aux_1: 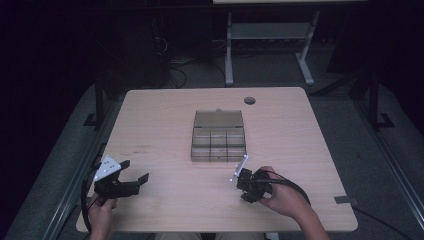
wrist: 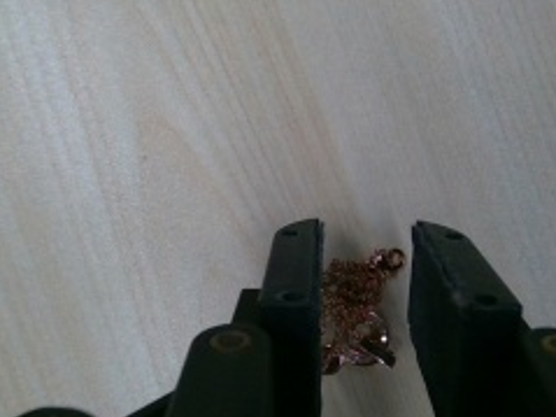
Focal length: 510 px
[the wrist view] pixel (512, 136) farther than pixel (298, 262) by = 31 mm
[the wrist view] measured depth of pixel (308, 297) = 72 mm
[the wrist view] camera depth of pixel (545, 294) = 113 mm
